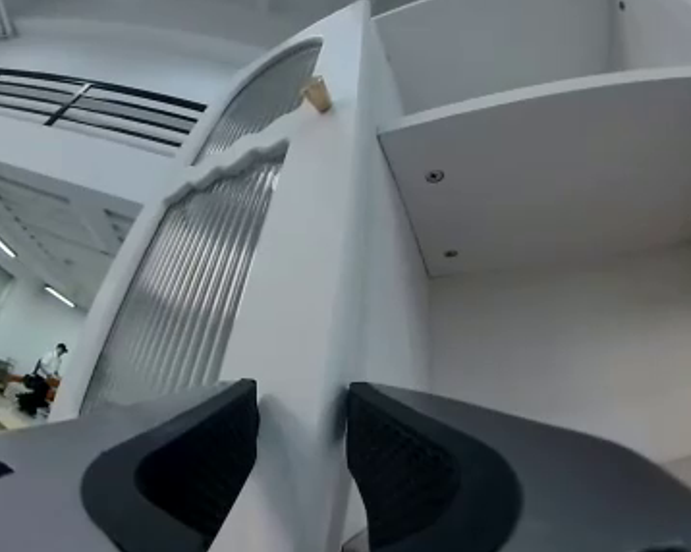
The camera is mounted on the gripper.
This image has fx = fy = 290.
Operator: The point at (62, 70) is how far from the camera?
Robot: 1.964 m
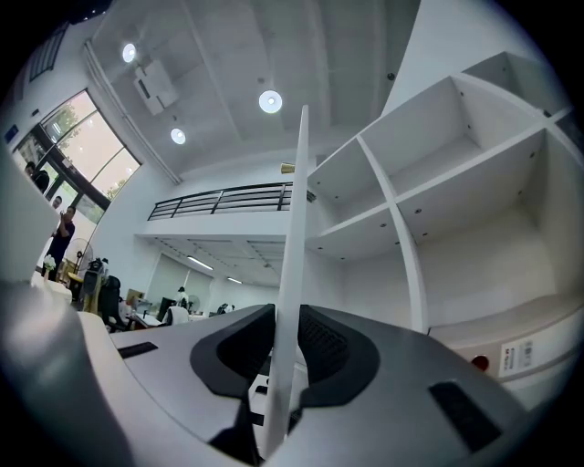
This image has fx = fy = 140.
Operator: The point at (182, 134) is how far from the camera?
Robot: 2.860 m
